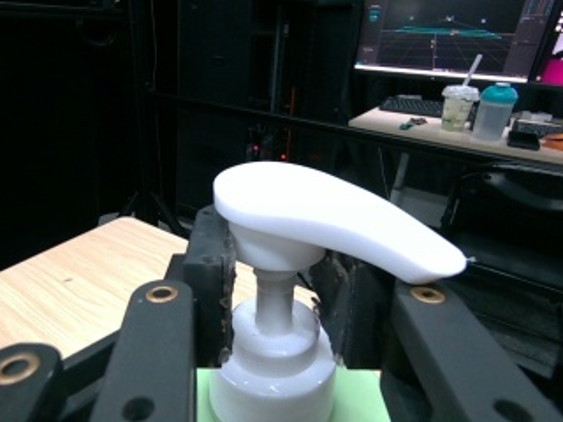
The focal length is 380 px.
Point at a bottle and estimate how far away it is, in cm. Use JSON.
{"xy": [498, 99], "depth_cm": 107.2}
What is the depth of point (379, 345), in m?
0.081
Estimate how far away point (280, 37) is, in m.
2.085
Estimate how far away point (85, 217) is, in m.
1.763
